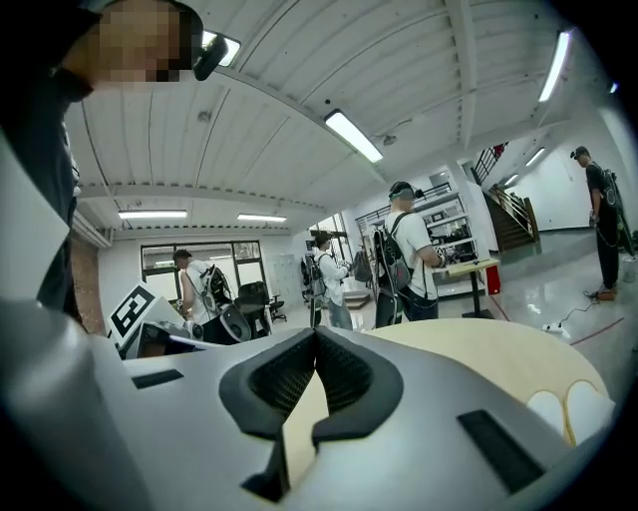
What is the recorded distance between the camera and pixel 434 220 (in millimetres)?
2374

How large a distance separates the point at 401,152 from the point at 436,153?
3.009ft

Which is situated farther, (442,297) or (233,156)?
(442,297)

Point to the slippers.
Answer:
[578,409]

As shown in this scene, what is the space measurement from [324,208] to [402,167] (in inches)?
96.06

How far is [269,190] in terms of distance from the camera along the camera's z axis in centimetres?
291.7

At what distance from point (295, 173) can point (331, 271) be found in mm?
1941

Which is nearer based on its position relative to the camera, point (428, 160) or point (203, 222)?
point (428, 160)

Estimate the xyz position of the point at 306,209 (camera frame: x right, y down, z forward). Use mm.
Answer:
(-265, -1153, 4035)

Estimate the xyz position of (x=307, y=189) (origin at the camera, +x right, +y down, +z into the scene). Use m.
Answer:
(-0.195, -1.394, 3.241)

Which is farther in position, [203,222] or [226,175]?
[203,222]

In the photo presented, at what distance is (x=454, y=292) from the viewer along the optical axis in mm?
2126

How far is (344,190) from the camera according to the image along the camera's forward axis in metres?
3.659

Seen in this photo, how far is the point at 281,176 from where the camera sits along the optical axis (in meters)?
2.561

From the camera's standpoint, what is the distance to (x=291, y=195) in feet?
10.974

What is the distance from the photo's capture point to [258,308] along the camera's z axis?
2018mm

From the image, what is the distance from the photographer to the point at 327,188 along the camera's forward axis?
3.413 m

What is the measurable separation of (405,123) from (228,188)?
300.0cm
